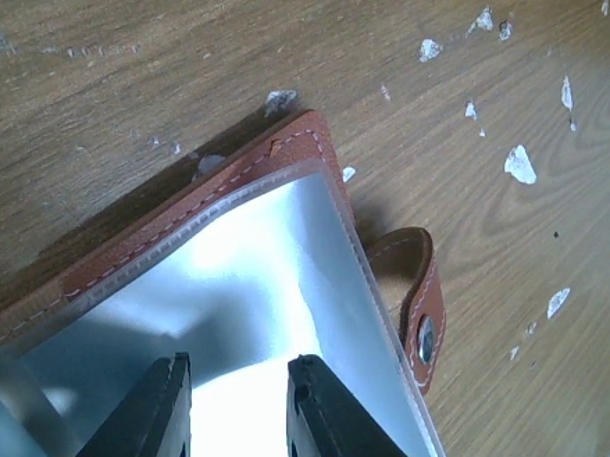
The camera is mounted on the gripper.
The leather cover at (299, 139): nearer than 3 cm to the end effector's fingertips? no
